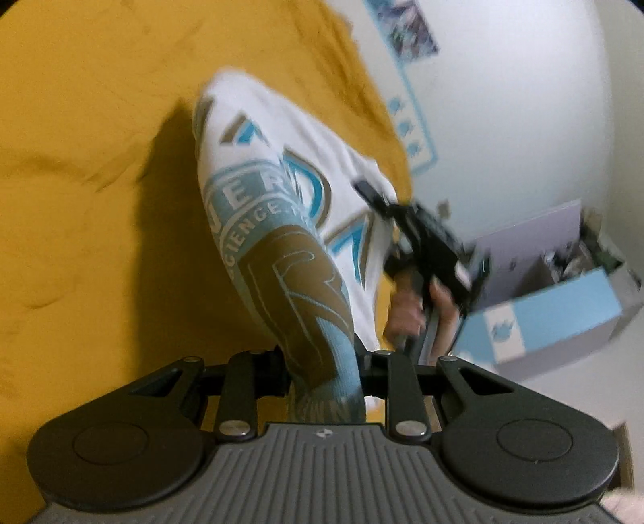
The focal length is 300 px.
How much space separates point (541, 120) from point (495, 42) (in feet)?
2.294

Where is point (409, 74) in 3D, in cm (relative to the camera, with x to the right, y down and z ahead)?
(58.8, -135.8, 166.3)

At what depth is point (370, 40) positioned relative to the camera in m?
1.527

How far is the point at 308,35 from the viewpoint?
1.117 m

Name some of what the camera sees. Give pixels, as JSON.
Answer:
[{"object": "yellow bedspread", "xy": [81, 161]}, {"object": "small white shirt", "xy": [258, 133]}]

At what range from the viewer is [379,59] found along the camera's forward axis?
1.608 meters

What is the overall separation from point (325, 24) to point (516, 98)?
4.867ft

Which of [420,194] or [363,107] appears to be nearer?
[363,107]

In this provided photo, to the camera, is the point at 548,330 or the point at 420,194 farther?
the point at 420,194

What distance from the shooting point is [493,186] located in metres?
2.070

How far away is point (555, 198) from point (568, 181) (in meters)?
0.218

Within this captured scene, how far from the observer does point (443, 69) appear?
1610mm

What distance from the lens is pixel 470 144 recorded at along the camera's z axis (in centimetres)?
191.2

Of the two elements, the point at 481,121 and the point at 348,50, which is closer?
the point at 348,50

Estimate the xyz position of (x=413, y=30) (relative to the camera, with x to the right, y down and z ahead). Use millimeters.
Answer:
(608, -1625, 1457)

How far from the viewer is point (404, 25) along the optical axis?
4.736ft

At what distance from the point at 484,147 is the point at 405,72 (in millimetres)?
807

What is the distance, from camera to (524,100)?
1.604 metres
